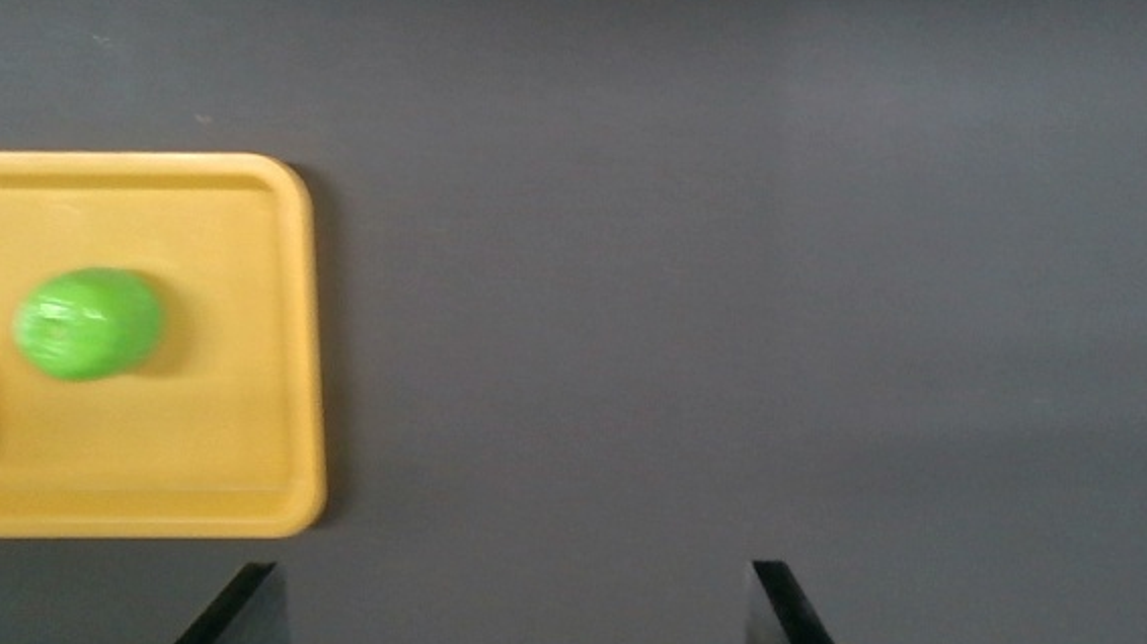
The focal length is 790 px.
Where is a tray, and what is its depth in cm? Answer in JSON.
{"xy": [197, 442], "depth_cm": 56.6}
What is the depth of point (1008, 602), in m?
0.60
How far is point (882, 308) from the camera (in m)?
0.56
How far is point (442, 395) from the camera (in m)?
0.56
